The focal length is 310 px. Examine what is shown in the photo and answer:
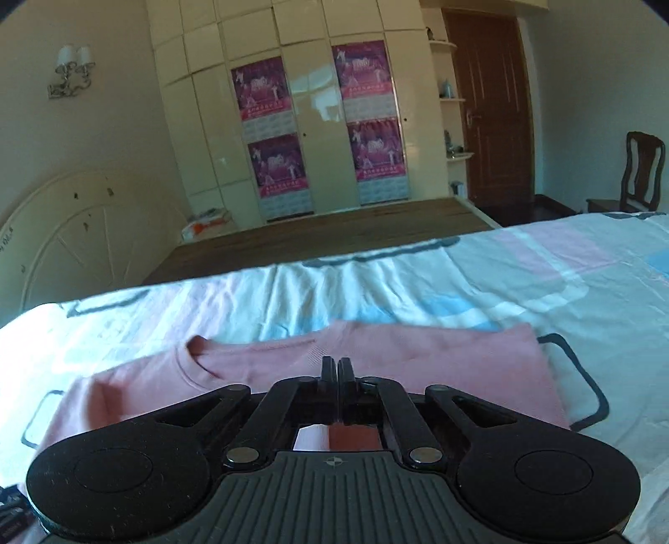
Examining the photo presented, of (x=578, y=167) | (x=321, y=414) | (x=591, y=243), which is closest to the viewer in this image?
(x=321, y=414)

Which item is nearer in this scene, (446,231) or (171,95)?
(446,231)

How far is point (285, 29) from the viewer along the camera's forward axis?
1.674 m

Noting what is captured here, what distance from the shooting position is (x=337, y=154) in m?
2.190

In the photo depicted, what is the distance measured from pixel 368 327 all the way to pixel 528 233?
0.323 m

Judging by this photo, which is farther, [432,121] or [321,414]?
[432,121]

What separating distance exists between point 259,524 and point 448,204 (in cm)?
182.5

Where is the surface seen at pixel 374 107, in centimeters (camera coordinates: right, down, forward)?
(30.6, -134.6, 201.3)

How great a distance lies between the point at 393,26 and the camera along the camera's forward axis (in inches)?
65.72

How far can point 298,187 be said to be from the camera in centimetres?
230.6

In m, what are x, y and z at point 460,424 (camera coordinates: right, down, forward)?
(0.031, 0.033, 0.065)

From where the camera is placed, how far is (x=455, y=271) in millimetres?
375

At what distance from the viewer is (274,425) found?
0.068m

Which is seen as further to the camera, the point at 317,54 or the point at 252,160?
the point at 252,160

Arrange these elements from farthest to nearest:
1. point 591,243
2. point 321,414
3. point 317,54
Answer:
point 317,54, point 591,243, point 321,414

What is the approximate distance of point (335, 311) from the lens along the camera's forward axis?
0.356 m

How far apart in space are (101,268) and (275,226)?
3.488ft

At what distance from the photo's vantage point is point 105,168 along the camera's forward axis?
1.284 meters

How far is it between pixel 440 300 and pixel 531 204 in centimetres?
316.1

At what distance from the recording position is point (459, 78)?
7.366ft

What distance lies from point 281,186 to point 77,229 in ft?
5.095

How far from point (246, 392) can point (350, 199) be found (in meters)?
2.389

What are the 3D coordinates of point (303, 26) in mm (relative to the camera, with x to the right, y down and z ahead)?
(-223, -1928, 1667)
